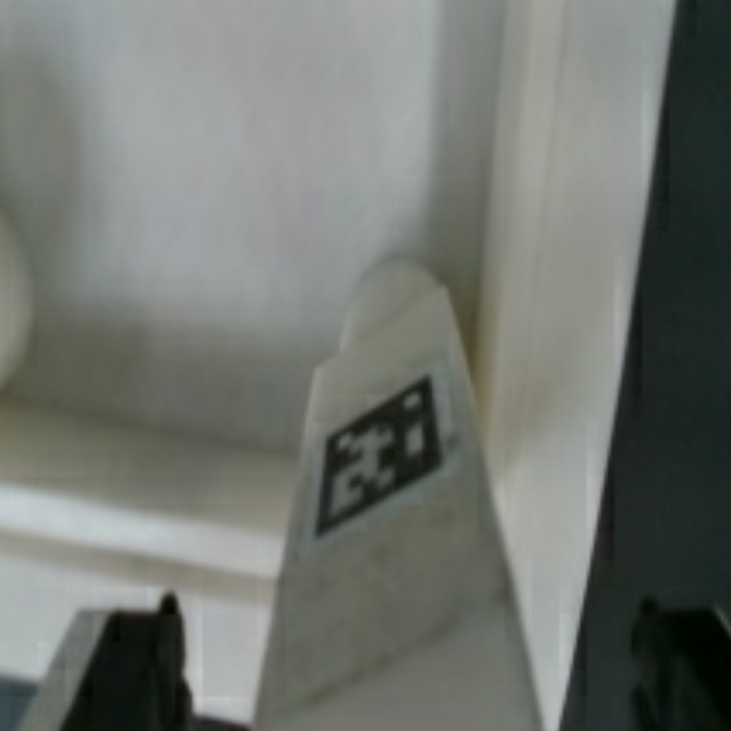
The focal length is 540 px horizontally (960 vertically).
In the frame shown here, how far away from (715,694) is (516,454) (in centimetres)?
5.4

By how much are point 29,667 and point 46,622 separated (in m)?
0.01

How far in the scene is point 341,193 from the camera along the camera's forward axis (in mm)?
138

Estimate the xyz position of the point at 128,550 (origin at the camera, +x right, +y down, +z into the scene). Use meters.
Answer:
(-0.058, 0.026, 0.134)

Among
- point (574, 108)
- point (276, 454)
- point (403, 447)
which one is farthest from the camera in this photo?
point (276, 454)

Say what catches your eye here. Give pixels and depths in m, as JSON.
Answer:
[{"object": "leg", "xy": [403, 499], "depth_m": 0.077}]

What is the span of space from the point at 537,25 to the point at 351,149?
0.05 m

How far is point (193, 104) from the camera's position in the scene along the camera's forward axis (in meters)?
0.14

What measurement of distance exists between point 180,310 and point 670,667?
0.393 ft

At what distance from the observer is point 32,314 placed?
14.6 cm

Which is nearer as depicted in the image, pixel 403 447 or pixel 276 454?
pixel 403 447

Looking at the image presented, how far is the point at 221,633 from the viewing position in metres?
0.14

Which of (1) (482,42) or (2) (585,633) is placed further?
(2) (585,633)

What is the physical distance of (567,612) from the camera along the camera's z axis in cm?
13.2

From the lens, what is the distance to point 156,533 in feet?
0.43

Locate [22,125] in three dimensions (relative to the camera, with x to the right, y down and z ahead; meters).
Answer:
(-0.086, -0.034, 0.137)

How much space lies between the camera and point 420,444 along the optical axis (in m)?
0.09

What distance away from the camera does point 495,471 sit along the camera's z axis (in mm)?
125
